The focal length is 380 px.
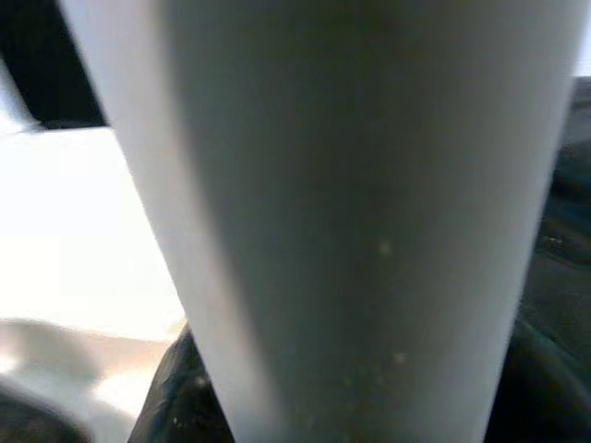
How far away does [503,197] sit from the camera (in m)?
0.060

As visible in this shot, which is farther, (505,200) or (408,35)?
(505,200)

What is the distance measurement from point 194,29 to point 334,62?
0.051 feet

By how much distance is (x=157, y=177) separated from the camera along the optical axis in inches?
2.06

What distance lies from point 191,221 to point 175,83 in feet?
0.059

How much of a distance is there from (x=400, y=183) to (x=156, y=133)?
0.104 feet

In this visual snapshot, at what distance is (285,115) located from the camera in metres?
0.041

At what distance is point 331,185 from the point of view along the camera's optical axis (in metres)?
0.043

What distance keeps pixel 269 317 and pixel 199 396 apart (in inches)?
0.82

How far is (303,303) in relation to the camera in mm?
50

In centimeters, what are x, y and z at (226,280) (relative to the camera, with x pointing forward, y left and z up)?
(5.2, 1.0, -0.9)

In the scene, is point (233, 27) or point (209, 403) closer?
point (233, 27)

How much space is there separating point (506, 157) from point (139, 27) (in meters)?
0.051

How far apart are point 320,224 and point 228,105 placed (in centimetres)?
1.8

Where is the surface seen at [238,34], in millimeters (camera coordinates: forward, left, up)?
(38, 6, 19)

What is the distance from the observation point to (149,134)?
0.050 m

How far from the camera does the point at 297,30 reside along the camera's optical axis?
3.7 centimetres

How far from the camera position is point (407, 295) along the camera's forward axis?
1.98 inches

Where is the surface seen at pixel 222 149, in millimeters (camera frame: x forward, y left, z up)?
(44, 9, 8)

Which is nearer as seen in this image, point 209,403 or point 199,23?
point 199,23

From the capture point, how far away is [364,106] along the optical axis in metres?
0.040
